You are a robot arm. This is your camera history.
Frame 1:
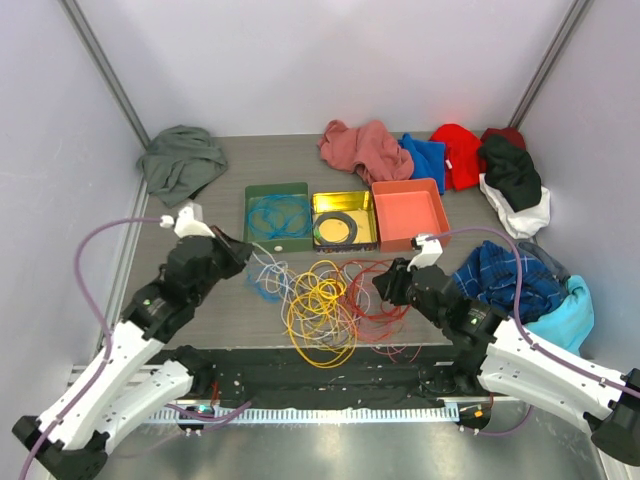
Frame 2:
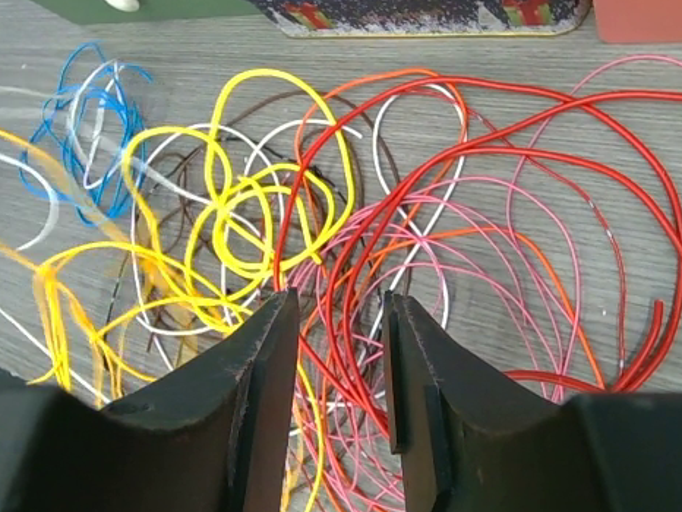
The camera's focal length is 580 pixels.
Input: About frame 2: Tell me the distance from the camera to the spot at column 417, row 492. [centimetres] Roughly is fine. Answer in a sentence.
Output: The spot at column 417, row 492 appears at a camera distance of 9cm.
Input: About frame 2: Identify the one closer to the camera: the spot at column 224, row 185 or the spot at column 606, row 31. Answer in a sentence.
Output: Checking the spot at column 224, row 185 against the spot at column 606, row 31, the one with less depth is the spot at column 606, row 31.
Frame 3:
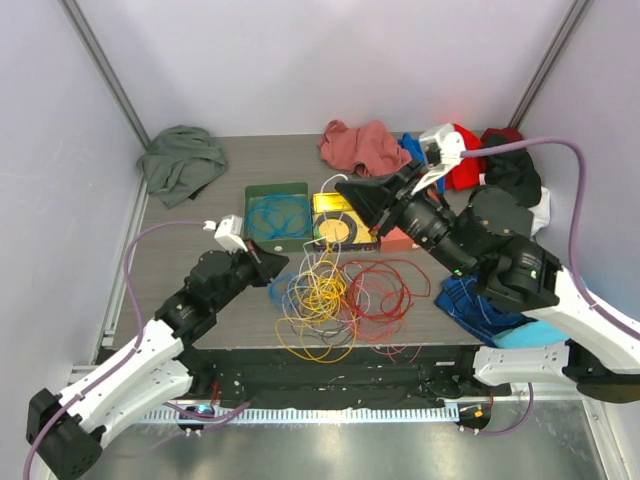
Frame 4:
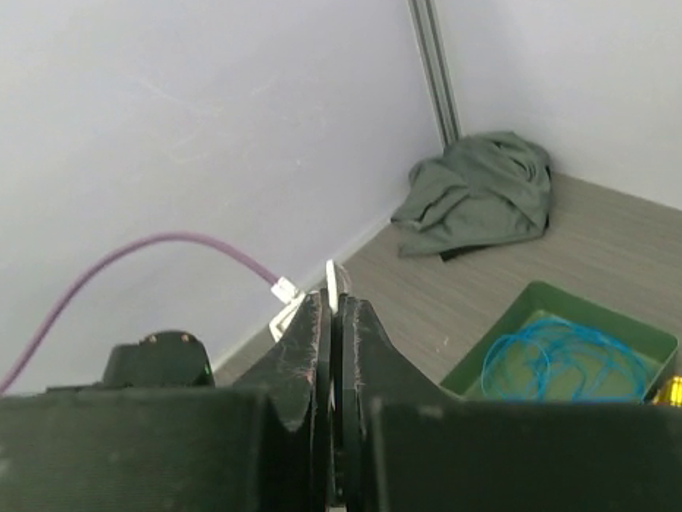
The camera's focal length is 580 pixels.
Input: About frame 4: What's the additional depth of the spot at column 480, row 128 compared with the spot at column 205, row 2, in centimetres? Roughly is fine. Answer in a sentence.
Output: Compared with the spot at column 205, row 2, the spot at column 480, row 128 is farther from the lens by 30cm.
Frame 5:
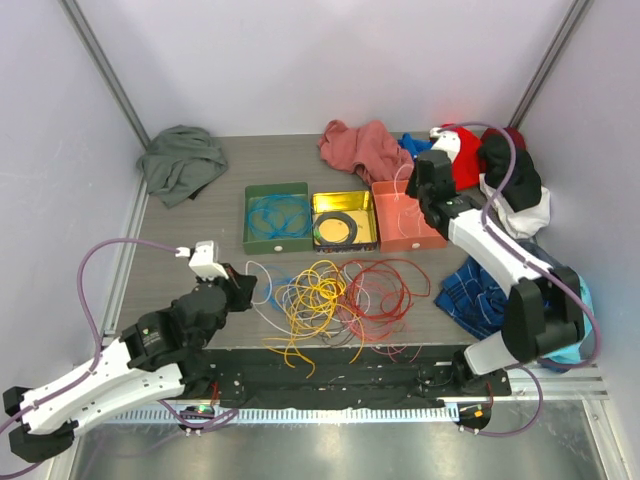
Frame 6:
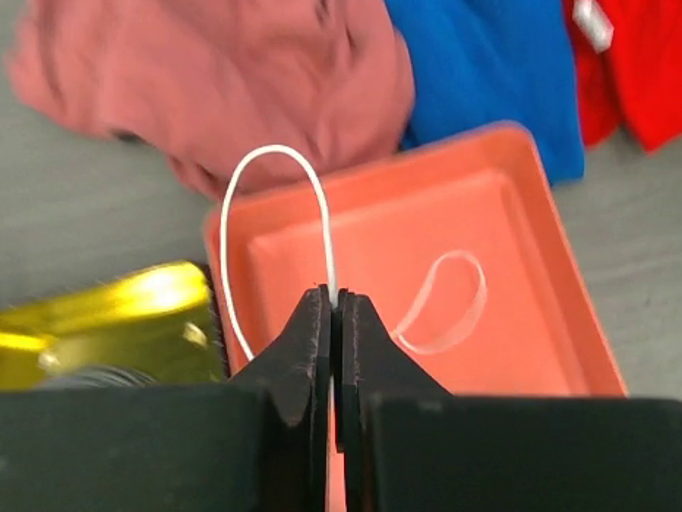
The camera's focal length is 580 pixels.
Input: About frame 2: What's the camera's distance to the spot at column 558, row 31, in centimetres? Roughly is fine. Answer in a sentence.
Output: The distance between the camera and the spot at column 558, row 31 comes out to 25cm.
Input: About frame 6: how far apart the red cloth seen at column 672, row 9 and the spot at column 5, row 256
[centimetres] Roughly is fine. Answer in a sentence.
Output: The distance separating the red cloth seen at column 672, row 9 and the spot at column 5, row 256 is roughly 45cm.
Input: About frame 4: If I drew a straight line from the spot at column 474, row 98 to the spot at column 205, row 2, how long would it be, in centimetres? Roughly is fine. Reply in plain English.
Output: Straight-line distance, the spot at column 474, row 98 to the spot at column 205, row 2: 48cm.
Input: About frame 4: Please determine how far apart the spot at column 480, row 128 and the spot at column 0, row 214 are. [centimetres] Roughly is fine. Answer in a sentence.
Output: The real-world distance between the spot at column 480, row 128 and the spot at column 0, row 214 is approximately 75cm.
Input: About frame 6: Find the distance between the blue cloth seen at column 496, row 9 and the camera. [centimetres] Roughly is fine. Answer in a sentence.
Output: The estimated depth of the blue cloth seen at column 496, row 9 from the camera is 32cm.
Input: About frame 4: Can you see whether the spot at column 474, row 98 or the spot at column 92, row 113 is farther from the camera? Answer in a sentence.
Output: Ranking the spot at column 474, row 98 and the spot at column 92, row 113 by depth, the farther comes out as the spot at column 474, row 98.
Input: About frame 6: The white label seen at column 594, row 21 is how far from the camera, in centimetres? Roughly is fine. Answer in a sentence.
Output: The image puts the white label seen at column 594, row 21 at a depth of 29cm.
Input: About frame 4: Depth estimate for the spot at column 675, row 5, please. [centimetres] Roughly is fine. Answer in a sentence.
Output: From where the picture was taken, the spot at column 675, row 5 is about 62cm away.
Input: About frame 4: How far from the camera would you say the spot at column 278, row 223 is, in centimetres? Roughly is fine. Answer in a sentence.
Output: The camera is separated from the spot at column 278, row 223 by 91cm.
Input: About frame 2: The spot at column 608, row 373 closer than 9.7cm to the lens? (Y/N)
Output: N
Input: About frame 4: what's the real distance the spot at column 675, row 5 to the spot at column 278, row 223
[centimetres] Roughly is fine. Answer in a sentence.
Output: In the real scene, the spot at column 675, row 5 and the spot at column 278, row 223 are separated by 60cm, point to point.
